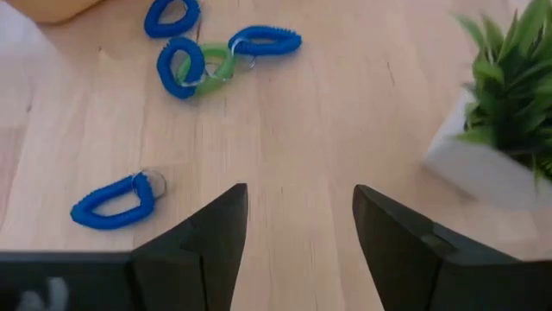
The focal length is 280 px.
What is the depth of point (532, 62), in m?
0.120
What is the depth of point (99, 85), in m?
0.235
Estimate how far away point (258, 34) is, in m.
0.243
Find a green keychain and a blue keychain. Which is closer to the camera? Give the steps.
Green keychain: at (216, 50), depth: about 24.1 cm
Blue keychain: at (134, 182), depth: about 20.0 cm
Comparison: 20.0 < 24.1
Closer: blue keychain
